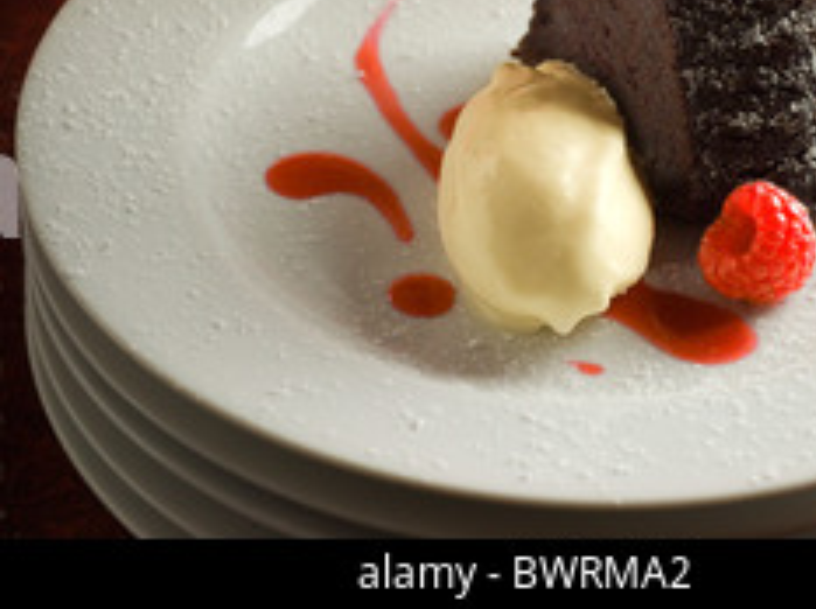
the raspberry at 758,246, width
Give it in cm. 2 cm
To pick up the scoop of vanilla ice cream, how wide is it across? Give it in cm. 4 cm
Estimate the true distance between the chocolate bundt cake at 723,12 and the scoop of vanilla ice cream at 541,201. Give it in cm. 5 cm
